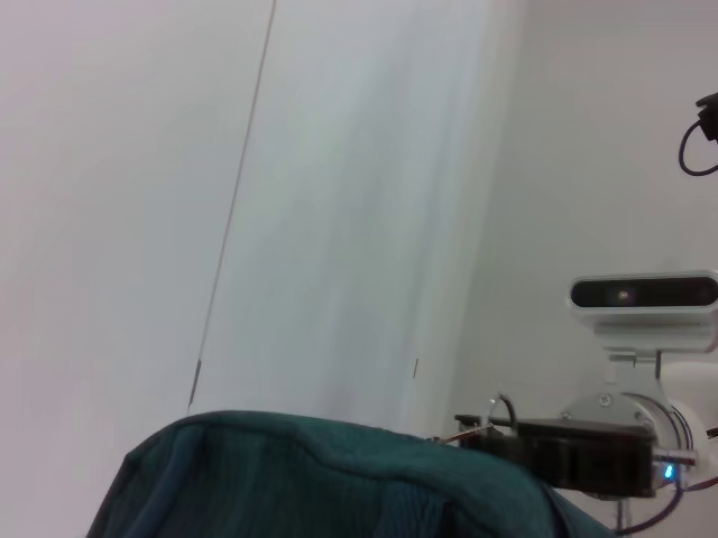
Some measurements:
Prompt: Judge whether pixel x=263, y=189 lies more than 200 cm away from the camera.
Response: no

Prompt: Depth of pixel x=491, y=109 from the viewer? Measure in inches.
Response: Maybe 61.3 in.

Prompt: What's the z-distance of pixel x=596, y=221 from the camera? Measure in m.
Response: Roughly 1.681 m from the viewpoint.

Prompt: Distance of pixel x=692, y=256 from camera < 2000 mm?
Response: yes

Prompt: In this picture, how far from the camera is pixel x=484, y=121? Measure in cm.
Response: Estimated at 151.1 cm.

